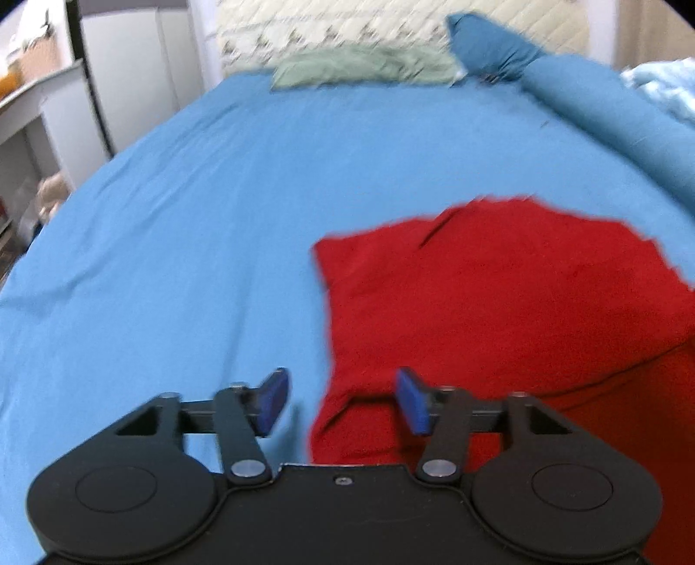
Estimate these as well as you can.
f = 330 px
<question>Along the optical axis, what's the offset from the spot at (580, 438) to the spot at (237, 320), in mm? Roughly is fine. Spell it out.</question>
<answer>One hundred seventy-seven millimetres.</answer>
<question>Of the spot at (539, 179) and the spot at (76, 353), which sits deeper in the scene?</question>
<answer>The spot at (539, 179).</answer>
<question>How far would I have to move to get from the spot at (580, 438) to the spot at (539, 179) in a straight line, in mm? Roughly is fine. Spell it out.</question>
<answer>Four hundred forty-nine millimetres.</answer>
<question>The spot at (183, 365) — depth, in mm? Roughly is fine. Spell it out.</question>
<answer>Two hundred twelve millimetres.</answer>
